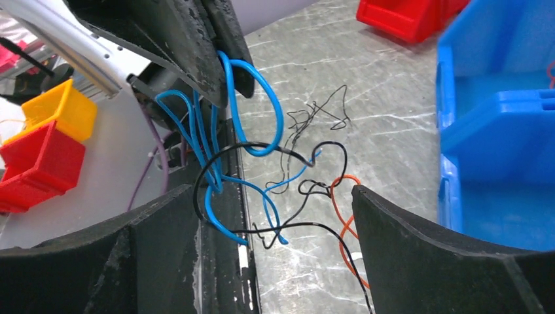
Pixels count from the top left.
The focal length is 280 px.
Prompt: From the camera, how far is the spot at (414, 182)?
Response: 32.0 centimetres

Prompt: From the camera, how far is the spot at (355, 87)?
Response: 42.5 centimetres

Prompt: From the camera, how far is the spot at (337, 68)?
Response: 46.1 centimetres

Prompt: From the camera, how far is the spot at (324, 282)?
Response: 29.9 centimetres

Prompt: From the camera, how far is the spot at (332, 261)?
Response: 30.7 centimetres

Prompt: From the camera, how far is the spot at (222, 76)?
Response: 8.7 centimetres

